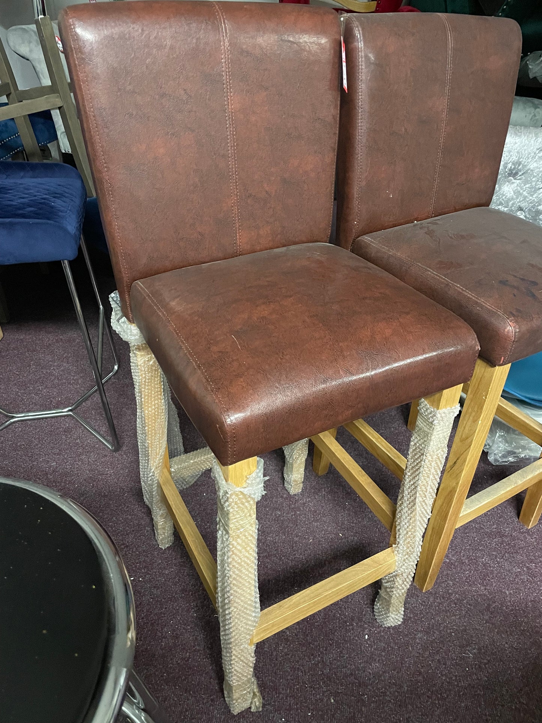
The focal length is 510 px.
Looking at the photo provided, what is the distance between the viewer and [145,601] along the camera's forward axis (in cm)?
102

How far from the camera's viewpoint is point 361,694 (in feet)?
2.92

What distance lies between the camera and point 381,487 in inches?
50.4

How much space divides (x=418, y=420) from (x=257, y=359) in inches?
13.3

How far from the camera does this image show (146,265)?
0.81 m

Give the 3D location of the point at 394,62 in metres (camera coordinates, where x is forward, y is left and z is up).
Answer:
(0.86, -0.21, 0.51)

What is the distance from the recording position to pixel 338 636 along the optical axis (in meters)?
0.97

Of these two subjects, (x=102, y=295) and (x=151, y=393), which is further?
(x=102, y=295)

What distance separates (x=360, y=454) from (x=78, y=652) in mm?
1029

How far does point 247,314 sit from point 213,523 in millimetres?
649

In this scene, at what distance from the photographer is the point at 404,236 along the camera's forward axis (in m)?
0.96

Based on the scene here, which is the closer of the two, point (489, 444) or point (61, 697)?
point (61, 697)

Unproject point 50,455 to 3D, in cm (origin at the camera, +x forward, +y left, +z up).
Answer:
(134, 58, -25)

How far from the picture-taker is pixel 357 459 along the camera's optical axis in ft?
4.41

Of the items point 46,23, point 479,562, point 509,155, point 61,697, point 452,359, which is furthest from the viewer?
point 46,23

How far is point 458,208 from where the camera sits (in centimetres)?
110

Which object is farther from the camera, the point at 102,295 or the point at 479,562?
the point at 102,295

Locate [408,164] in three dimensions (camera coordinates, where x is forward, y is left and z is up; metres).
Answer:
(0.96, -0.26, 0.37)

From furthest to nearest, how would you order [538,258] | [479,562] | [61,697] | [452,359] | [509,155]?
[509,155] > [479,562] > [538,258] > [452,359] > [61,697]

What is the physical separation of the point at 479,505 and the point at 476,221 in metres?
0.57

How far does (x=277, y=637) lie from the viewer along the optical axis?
0.97 metres

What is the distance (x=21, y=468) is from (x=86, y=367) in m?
0.46

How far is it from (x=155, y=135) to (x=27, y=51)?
7.79ft
